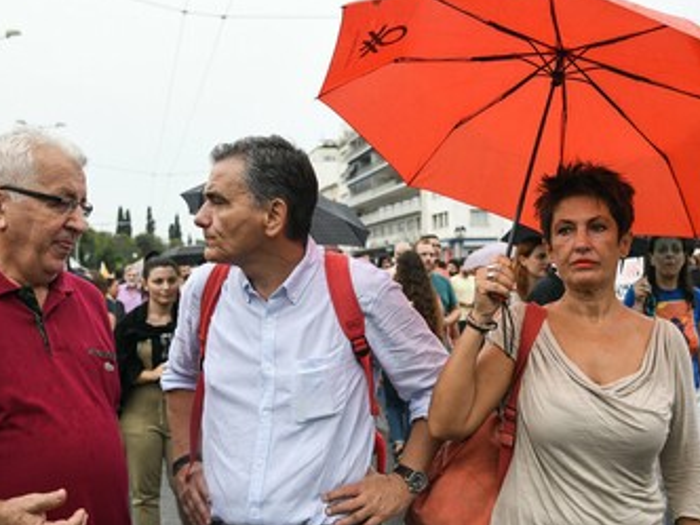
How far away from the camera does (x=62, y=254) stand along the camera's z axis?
2.35 m

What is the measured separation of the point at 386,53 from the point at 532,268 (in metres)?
4.43

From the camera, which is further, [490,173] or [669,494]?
[490,173]

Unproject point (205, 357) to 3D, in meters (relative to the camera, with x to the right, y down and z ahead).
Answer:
(-0.43, 0.29, 2.48)

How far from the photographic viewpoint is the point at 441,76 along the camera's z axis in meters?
2.64

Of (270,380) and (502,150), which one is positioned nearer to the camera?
(270,380)

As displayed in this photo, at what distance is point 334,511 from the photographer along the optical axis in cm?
216

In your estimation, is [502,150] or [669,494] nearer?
[669,494]

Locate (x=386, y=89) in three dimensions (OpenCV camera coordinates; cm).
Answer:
(13, -57, 269)

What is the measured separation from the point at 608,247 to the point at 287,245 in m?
0.93

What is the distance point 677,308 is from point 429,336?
410 centimetres

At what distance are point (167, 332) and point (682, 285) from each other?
3775 millimetres

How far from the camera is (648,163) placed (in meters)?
2.63

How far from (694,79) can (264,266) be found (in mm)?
1363

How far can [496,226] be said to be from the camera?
75255 mm

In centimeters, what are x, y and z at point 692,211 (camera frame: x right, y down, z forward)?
(116, -17, 264)

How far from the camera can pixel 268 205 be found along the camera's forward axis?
7.68 feet

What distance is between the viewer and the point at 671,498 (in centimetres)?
228

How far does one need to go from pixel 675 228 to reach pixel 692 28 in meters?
0.77

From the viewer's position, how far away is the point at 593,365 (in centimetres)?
221

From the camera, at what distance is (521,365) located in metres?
2.25
